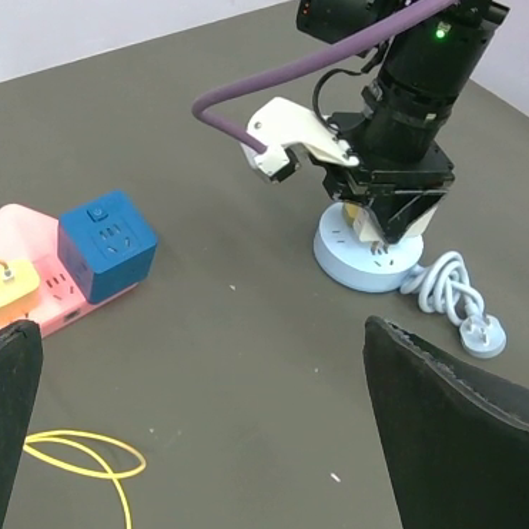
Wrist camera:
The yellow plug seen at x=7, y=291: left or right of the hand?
left

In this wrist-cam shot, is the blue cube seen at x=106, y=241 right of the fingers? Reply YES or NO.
NO

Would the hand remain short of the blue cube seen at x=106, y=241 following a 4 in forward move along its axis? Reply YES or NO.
YES

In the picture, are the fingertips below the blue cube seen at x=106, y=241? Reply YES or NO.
YES

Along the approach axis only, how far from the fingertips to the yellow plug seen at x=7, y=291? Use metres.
0.161

